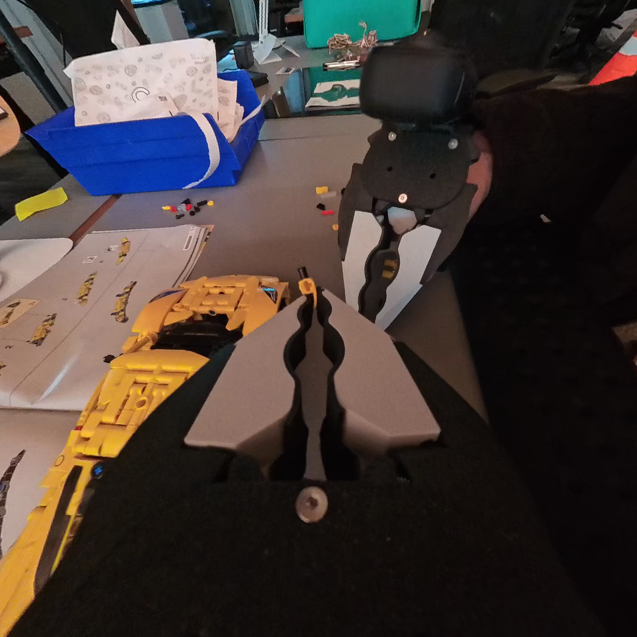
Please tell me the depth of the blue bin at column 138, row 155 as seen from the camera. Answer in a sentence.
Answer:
In this image, the depth of the blue bin at column 138, row 155 is roughly 0.396 m.
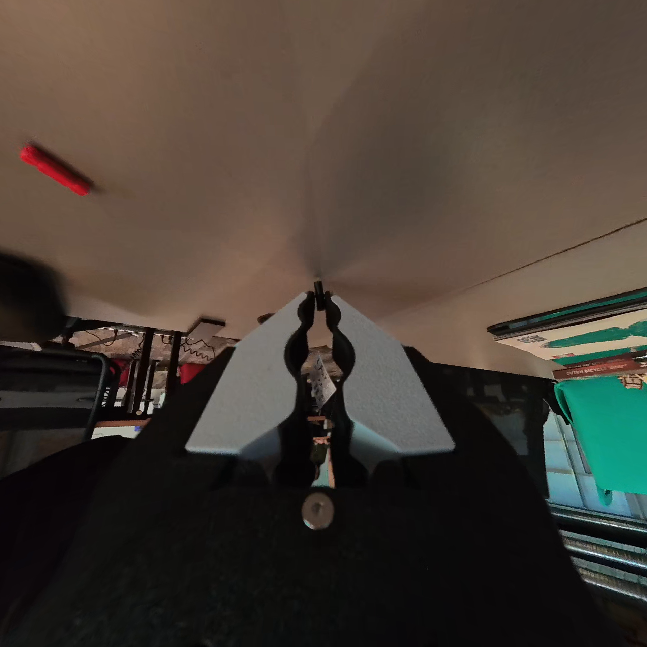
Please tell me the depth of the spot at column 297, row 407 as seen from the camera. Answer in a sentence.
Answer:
In this image, the depth of the spot at column 297, row 407 is roughly 0.073 m.
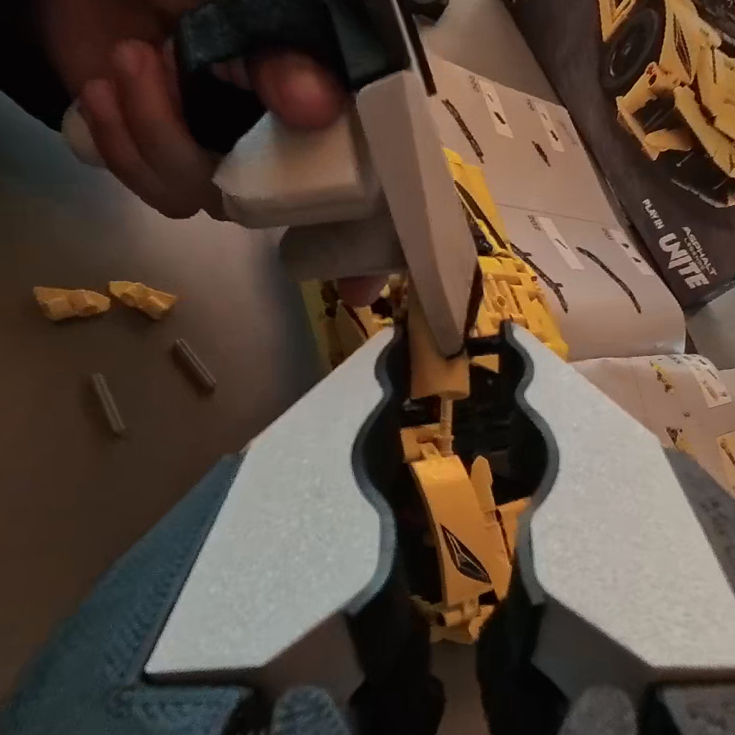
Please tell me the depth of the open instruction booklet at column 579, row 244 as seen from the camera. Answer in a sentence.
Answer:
In this image, the depth of the open instruction booklet at column 579, row 244 is roughly 0.429 m.
